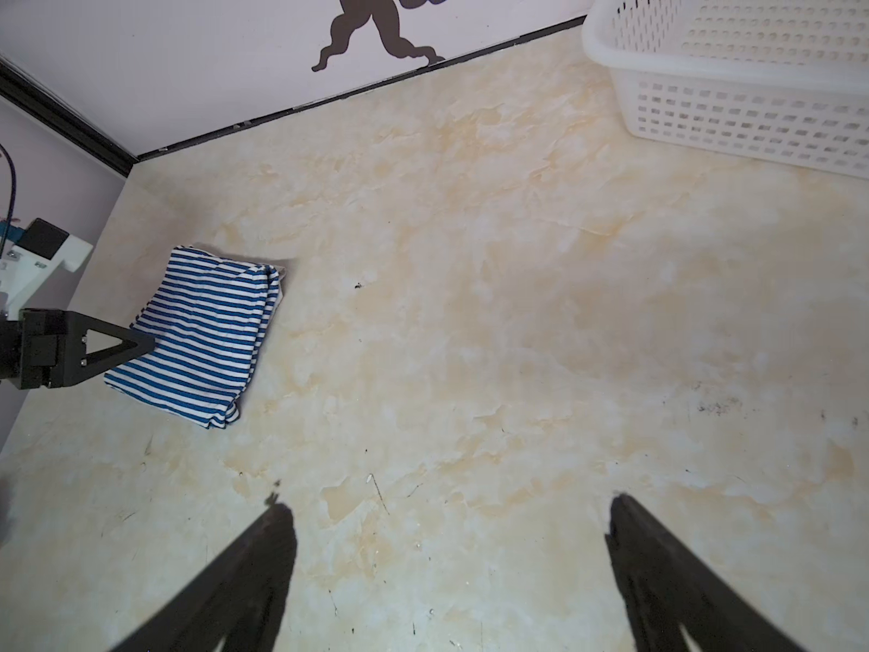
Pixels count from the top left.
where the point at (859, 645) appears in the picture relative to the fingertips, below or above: below
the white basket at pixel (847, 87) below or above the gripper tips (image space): above
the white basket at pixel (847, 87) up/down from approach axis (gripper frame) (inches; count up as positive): 4
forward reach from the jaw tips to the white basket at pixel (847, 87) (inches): 7
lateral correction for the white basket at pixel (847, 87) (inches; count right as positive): 9
